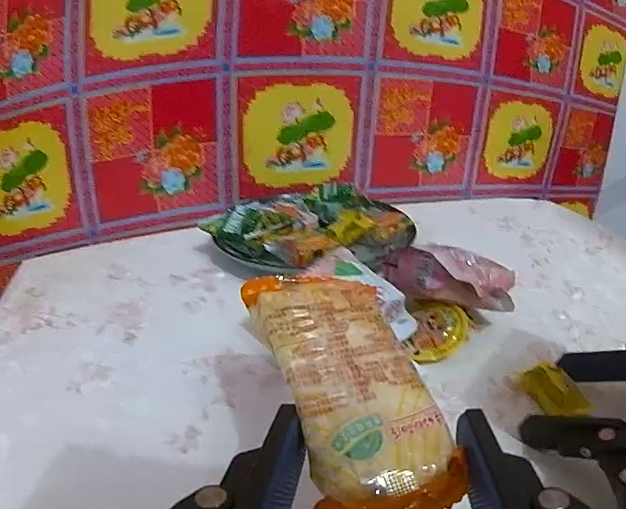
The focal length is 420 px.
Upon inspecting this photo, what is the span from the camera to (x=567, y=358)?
0.653 ft

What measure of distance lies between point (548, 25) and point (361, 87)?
27.2cm

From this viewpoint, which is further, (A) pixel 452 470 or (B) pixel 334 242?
(B) pixel 334 242

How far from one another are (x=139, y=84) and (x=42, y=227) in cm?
17.0

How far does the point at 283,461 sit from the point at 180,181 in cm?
35.7

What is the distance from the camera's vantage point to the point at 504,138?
1.592 feet

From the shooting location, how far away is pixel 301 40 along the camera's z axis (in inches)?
14.76

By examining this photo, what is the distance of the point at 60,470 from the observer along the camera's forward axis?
15.6cm

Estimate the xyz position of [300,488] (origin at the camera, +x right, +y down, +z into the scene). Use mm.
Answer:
(-8, 96, 157)

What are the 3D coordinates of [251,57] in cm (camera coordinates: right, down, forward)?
(-6.4, -18.8, 37.0)

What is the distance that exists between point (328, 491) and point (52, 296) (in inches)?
11.60

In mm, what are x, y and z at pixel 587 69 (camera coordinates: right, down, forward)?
(371, -278, 462)

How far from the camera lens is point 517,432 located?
0.580 feet

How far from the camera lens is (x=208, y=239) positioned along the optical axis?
380 millimetres

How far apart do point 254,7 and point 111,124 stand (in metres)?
0.169

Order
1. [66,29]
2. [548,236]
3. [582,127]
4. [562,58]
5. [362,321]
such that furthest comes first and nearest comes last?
[582,127], [562,58], [548,236], [66,29], [362,321]

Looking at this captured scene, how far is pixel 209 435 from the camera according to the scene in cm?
18.3

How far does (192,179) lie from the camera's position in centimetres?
40.6

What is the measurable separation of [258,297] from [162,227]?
0.975 ft

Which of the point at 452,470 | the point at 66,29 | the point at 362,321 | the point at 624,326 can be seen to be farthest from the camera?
the point at 66,29

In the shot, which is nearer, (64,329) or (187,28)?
(64,329)

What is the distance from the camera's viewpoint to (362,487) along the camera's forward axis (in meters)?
0.090

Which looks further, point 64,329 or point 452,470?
point 64,329
